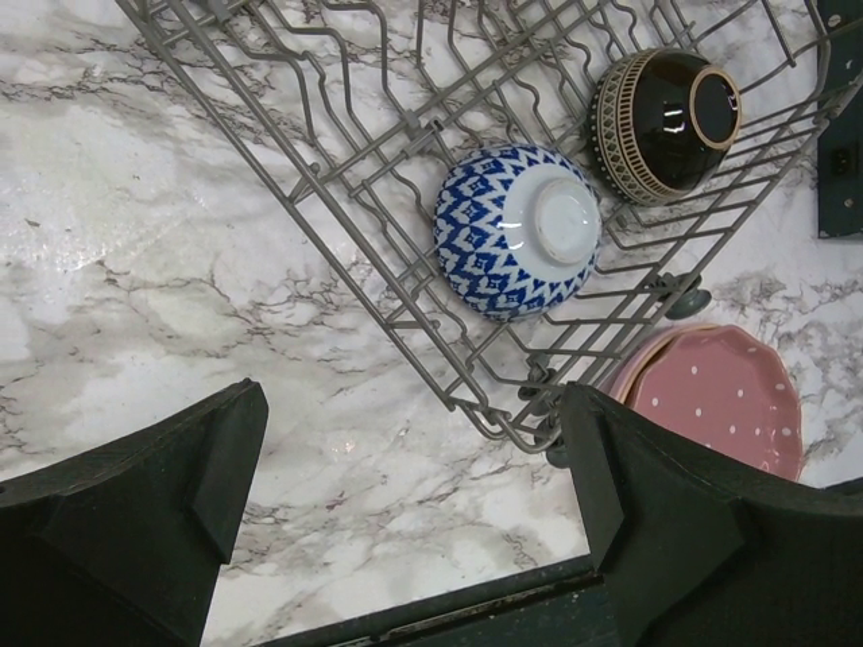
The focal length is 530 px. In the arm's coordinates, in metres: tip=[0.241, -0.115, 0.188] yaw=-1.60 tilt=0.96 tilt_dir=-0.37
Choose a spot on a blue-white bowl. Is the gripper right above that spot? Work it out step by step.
Blue-white bowl: at (517, 223)
Spot straight below the gripper: (294, 365)
Gap right in the picture ≈ 0.110 m
Gap up in the picture ≈ 0.080 m
Picture right, in the arm's axes = (cos(yaw), sin(yaw)) = (cos(-1.60), sin(-1.60)) = (-0.029, -1.000)
Picture up, in the arm's axes = (-sin(yaw), cos(yaw)) = (1.000, -0.029)
Move = gap right * picture right + gap up * picture up = 0.110 * (-0.029, -1.000) + 0.080 * (1.000, -0.029) = (0.077, -0.112) m
Target = tip + move = (0.241, -0.115) + (0.077, -0.112) = (0.318, -0.227) m
Length of the move = sqrt(0.077^2 + (-0.112)^2) = 0.136 m
Lined up (within 0.02 m)? 0.136 >= 0.02, so no
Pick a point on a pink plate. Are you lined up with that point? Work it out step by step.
Pink plate: at (718, 387)
Spot straight below the gripper: (294, 365)
Gap right in the picture ≈ 0.326 m
Gap up in the picture ≈ -0.025 m
Picture right, in the arm's axes = (cos(yaw), sin(yaw)) = (cos(-1.60), sin(-1.60)) = (-0.029, -1.000)
Picture up, in the arm's axes = (-sin(yaw), cos(yaw)) = (1.000, -0.029)
Move = gap right * picture right + gap up * picture up = 0.326 * (-0.029, -1.000) + (-0.025) * (1.000, -0.029) = (-0.034, -0.325) m
Target = tip + move = (0.241, -0.115) + (-0.034, -0.325) = (0.207, -0.440) m
Length of the move = sqrt((-0.034)^2 + (-0.325)^2) = 0.327 m
Lined up (within 0.02 m)? 0.327 >= 0.02, so no
